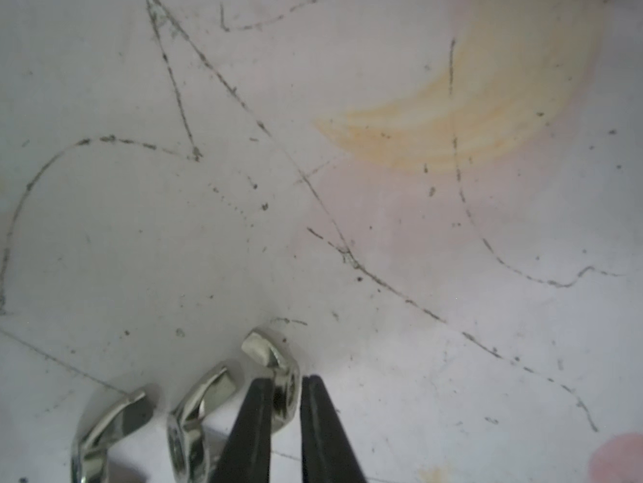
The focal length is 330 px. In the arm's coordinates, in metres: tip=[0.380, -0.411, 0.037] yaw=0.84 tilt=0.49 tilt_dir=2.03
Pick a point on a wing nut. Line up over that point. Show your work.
Wing nut: pixel (270, 356)
Where the gripper would land: (279, 373)
Offset right in the image ≈ -0.003 m
Offset up in the image ≈ 0.005 m
Image right, in the arm's axes = (cos(yaw), sin(yaw)) = (cos(0.84), sin(0.84)) = (0.667, 0.745)
Image up, in the arm's axes = (-sin(yaw), cos(yaw)) = (-0.745, 0.667)
Move = offset right × image right + offset up × image up = -0.003 × (0.667, 0.745) + 0.005 × (-0.745, 0.667) = (-0.006, 0.001) m
Goal = tip + move = (0.380, -0.411) + (-0.006, 0.001) = (0.374, -0.410) m
Distance to move = √((-0.006)² + 0.001²) = 0.006 m
Lined up before the move (within 0.02 m)? 0.006 < 0.02, so yes
